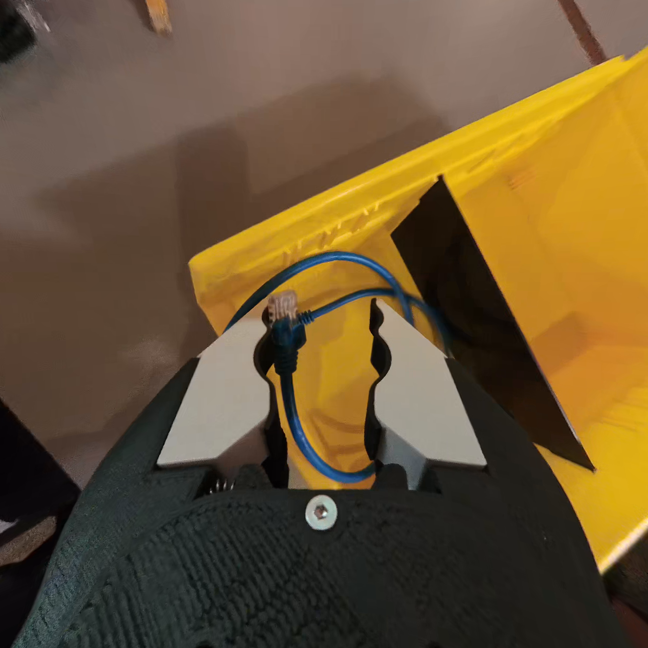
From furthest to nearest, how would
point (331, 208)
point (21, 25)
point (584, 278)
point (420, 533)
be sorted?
1. point (584, 278)
2. point (21, 25)
3. point (331, 208)
4. point (420, 533)

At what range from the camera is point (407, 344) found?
0.099 m

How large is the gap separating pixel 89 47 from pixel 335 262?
226 millimetres

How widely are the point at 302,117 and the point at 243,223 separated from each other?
99 millimetres

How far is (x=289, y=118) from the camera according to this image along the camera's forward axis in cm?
21.5

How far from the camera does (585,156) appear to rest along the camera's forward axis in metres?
0.195

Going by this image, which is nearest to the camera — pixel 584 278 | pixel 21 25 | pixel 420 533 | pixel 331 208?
pixel 420 533

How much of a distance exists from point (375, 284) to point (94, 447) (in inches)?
9.03

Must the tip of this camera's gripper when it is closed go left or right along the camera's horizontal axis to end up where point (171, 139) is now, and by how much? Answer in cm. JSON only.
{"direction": "left", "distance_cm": 11.1}

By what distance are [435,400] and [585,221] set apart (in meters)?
0.244

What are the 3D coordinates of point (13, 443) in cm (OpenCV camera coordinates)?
(-26.2, 10.1, 22.9)

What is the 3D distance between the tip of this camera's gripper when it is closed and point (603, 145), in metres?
0.221

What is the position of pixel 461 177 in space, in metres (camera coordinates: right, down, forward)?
(0.092, -0.098, 0.181)

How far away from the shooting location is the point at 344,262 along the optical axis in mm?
216

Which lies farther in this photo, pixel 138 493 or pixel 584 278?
pixel 584 278

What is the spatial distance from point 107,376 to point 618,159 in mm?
374

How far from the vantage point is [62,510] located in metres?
0.345

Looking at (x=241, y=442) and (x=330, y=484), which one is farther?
(x=330, y=484)

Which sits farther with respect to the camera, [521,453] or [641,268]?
[641,268]

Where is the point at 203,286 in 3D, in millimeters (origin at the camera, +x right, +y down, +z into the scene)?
(-53, -17, 119)

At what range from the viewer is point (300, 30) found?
219mm

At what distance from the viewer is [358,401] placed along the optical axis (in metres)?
0.216

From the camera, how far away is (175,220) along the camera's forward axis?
0.645ft

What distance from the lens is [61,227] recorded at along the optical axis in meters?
0.182

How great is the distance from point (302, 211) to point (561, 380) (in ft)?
0.882

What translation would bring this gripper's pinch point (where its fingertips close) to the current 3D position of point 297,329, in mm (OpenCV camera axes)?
(-12, 16, -28)

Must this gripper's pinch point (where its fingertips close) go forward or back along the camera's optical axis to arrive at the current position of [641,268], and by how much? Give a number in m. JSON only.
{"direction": "forward", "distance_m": 0.047}
